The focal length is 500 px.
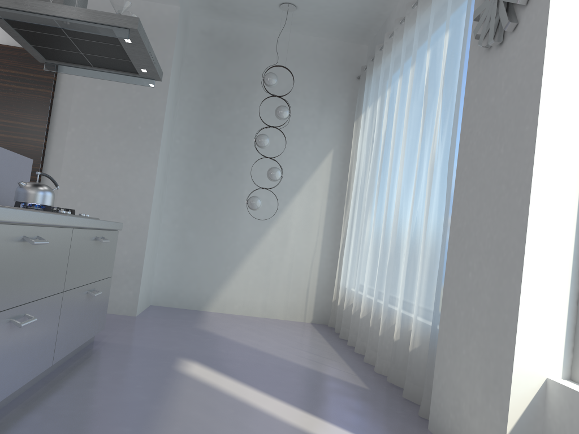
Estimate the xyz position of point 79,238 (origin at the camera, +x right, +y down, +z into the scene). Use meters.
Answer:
(-1.22, 0.12, 2.90)

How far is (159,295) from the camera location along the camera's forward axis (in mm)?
5881

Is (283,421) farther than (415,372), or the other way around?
(415,372)

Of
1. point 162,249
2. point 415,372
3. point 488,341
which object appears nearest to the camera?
point 488,341

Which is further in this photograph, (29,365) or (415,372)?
(415,372)

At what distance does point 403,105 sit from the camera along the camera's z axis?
425 cm

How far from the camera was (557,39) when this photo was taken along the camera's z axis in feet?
6.93

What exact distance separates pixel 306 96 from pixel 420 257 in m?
3.41

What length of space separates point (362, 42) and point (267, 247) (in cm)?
279

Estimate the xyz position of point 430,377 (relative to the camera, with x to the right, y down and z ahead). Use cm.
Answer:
(81, 93, 290)

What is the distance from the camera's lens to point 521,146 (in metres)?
2.19

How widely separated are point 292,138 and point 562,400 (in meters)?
4.63

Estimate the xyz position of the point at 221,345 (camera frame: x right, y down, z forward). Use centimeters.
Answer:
(-57, 107, 418)

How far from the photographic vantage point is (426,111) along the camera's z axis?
3589mm

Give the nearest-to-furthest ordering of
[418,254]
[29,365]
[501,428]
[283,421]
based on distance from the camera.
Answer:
[501,428] → [29,365] → [283,421] → [418,254]

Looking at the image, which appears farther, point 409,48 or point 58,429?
point 409,48

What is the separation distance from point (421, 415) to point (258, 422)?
3.32ft

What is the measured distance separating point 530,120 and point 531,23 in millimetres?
463

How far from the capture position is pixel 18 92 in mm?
4917

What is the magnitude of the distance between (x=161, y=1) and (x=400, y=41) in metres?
2.45

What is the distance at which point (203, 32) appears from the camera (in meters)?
6.07

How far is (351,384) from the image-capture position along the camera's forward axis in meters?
3.47

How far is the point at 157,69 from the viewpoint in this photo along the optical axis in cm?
364
